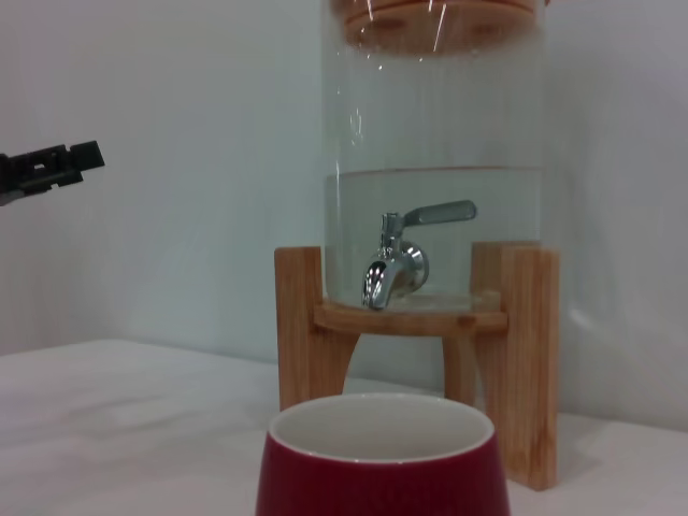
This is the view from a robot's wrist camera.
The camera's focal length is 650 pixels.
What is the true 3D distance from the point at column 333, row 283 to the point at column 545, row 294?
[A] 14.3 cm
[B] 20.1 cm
[A]
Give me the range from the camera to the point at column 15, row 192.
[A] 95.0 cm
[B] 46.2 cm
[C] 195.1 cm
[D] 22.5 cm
[B]
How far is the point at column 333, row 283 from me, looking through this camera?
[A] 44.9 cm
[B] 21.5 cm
[A]
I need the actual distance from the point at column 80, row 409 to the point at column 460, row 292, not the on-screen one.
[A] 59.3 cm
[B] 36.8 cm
[B]
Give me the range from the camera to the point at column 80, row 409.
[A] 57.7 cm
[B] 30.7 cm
[A]
